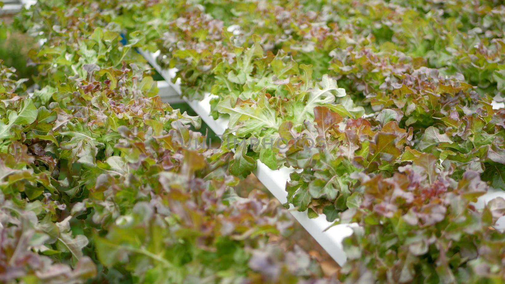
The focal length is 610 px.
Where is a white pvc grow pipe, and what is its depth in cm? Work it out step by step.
Position in the image: (269, 176)
Edges: (141, 50), (346, 258)
Size in the image = √((346 − 141)² + (258 − 50)²) = 292 px
Real size ≈ 62.0 cm
Depth = focal length × real size / size in the image = 610 × 62.0 / 292 = 129.5 cm
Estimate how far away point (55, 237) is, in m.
1.13
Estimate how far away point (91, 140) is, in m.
1.32
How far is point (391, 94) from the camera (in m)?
1.51
